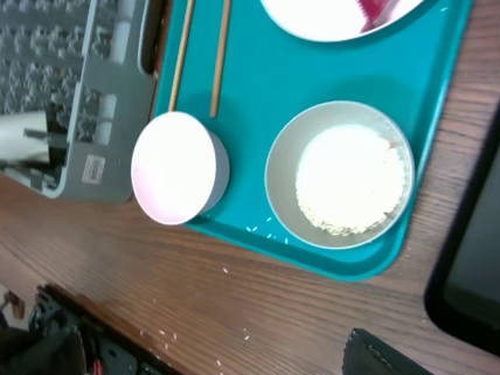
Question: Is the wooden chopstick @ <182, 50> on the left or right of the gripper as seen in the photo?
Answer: left

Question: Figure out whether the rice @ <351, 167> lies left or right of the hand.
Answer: right

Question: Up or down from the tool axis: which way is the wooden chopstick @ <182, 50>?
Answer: up

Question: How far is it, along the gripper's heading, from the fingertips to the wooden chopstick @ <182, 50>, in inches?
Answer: 16.3

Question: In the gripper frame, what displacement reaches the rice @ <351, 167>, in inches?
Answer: right 4.8, down 1.4 and forward 9.8

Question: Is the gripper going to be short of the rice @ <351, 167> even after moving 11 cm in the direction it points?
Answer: yep

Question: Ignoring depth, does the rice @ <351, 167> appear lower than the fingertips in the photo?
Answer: nope

